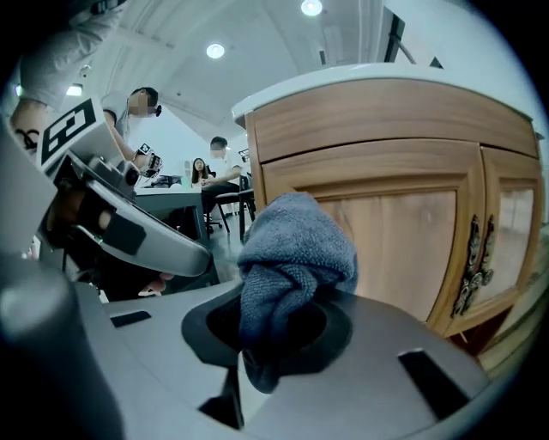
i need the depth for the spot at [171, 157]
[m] 2.963 metres
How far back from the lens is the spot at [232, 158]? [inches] 54.9 inches
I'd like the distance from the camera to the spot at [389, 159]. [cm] 8.9 centimetres
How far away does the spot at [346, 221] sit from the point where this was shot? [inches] 4.8 inches
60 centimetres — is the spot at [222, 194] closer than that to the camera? No
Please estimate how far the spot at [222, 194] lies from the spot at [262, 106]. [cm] 116.8 centimetres
